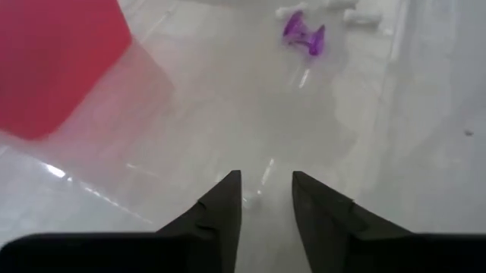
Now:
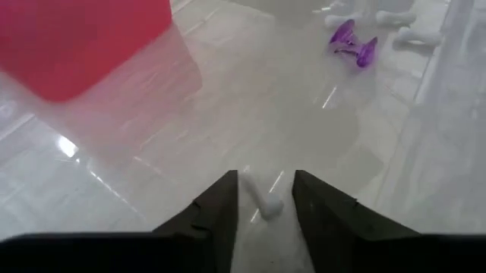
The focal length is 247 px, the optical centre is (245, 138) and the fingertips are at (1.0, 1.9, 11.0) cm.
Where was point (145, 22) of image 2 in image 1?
[107, 44]
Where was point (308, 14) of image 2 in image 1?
[260, 5]
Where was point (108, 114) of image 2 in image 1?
[89, 139]
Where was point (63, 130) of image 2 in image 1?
[49, 162]
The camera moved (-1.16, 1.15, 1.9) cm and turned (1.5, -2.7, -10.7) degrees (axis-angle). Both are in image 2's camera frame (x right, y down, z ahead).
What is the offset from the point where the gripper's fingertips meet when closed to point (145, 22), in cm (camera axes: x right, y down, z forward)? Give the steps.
Same point in image 1: (107, 44)
Lens distortion: small
With the camera's turn undone = (107, 44) rotated by (-1.5, 2.7, 10.7) degrees = (142, 31)
Parallax in y = 31 - 22 = 9 px, too small to triangulate
Estimated depth ~ 16.1 cm
Right of the camera ~ -6.6 cm
Down from the camera ~ -7.7 cm
Offset = (right, down, depth) - fingertips = (-6.6, -7.7, 16.1) - (1.0, 1.9, 11.0) = (-7.6, -9.6, 5.1) cm
Between the fingers? no
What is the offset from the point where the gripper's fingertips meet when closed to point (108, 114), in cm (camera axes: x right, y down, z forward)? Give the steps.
Same point in image 1: (89, 139)
Lens distortion: small
With the camera's turn undone = (89, 139) rotated by (-1.5, 2.7, 10.7) degrees = (107, 118)
Parallax in y = 118 - 114 = 4 px, too small to triangulate
Estimated depth ~ 13.5 cm
Right of the camera = (x - centre x) * depth / focal length = (108 - 245) * 13.5 / 247 = -7.5 cm
Down from the camera = (y - centre y) * depth / focal length = (114 - 138) * 13.5 / 247 = -1.3 cm
Offset = (right, down, depth) - fingertips = (-7.5, -1.3, 13.5) - (1.0, 1.9, 11.0) = (-8.5, -3.2, 2.5) cm
Between the fingers? no
